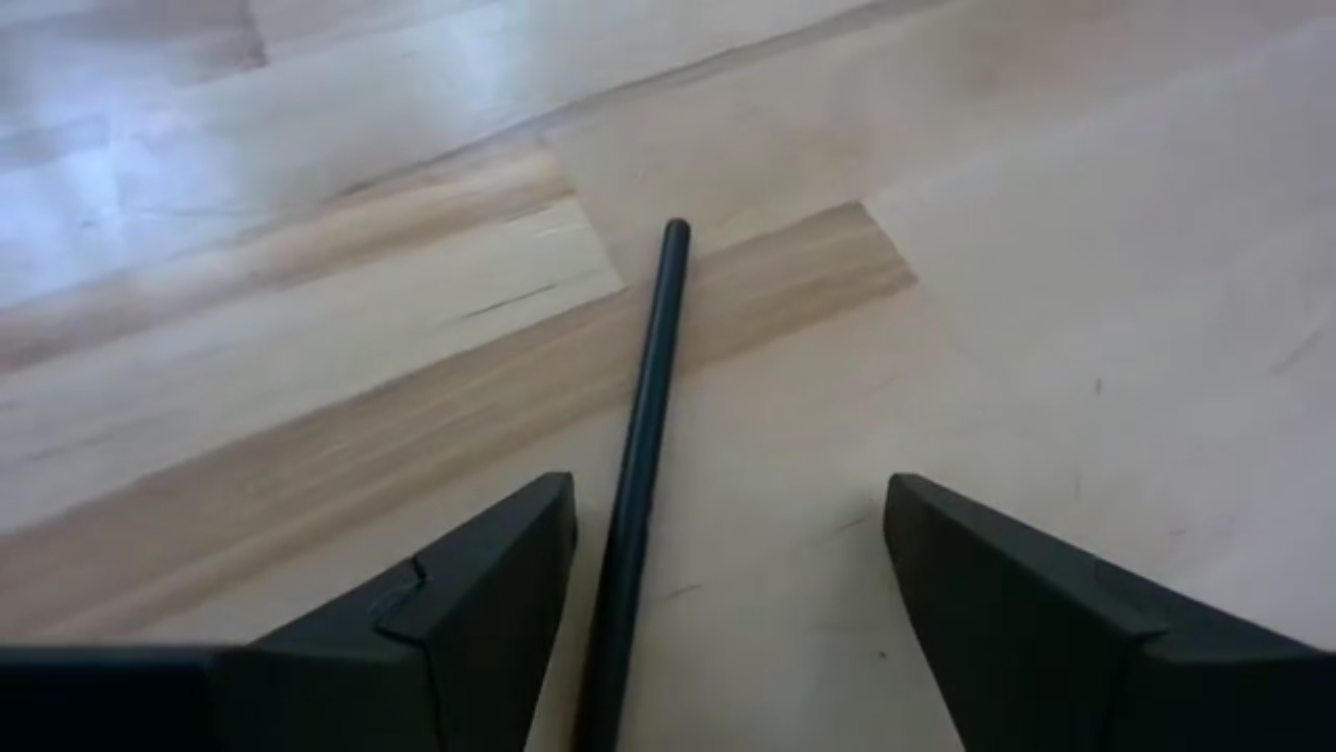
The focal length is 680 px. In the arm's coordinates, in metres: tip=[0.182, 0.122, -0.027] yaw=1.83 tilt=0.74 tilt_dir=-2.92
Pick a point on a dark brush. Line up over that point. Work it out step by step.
Dark brush: at (641, 452)
Going straight down, the gripper lands at: (736, 501)
Error right in the picture ≈ -0.015 m
Error up in the picture ≈ 0.003 m
Picture right, in the arm's axes = (cos(yaw), sin(yaw)) = (cos(1.83), sin(1.83)) = (-0.256, 0.967)
Picture up, in the arm's axes = (-sin(yaw), cos(yaw)) = (-0.967, -0.256)
Move = error right × picture right + error up × picture up = -0.015 × (-0.256, 0.967) + 0.003 × (-0.967, -0.256) = (0.001, -0.015) m
New position = tip + move = (0.182, 0.122) + (0.001, -0.015) = (0.183, 0.107) m
Distance to move = √(0.001² + (-0.015)²) = 0.015 m
Lined up to begin with (within 0.02 m)? 0.015 < 0.02, so yes
